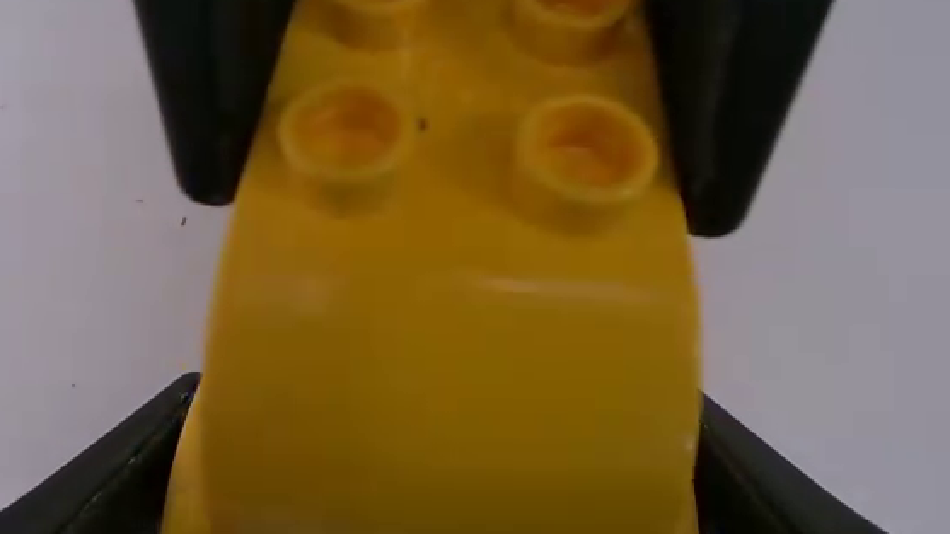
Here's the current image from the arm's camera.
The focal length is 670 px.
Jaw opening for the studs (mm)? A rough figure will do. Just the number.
10
